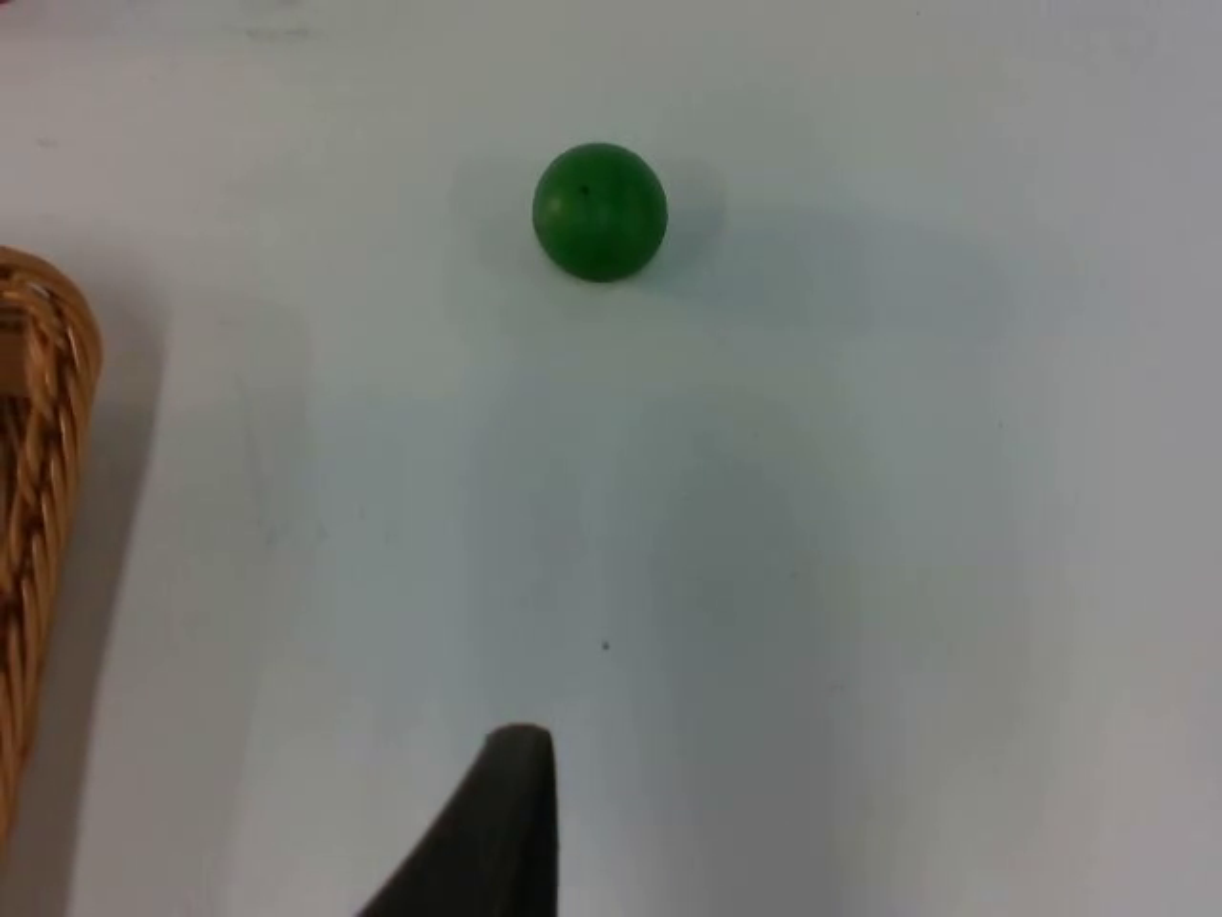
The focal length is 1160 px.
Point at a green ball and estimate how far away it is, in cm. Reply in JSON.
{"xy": [600, 201], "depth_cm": 36.7}
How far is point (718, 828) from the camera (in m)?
0.348
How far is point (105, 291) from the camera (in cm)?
39.8
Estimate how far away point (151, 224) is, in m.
0.405
